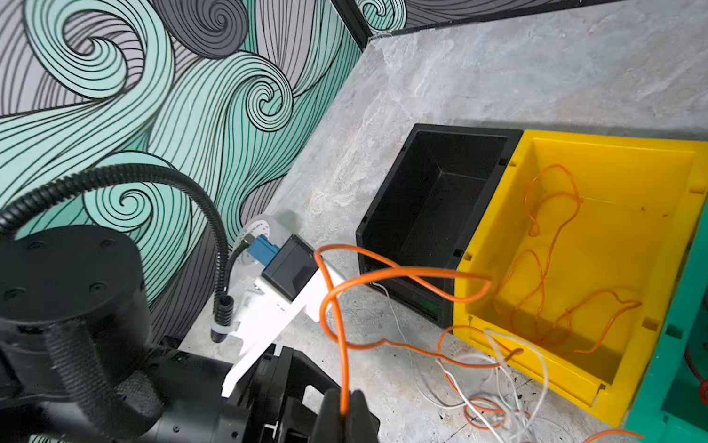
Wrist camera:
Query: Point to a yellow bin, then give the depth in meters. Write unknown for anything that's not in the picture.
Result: [611, 150], 0.249 meters
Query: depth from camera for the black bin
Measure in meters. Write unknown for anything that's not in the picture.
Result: ~0.334 meters
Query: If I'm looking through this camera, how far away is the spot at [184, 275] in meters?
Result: ~0.608 meters
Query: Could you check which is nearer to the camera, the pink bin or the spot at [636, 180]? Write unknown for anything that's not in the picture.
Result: unknown
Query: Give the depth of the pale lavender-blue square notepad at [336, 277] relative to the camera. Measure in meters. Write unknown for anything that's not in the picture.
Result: unknown
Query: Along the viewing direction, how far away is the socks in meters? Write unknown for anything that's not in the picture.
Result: unknown
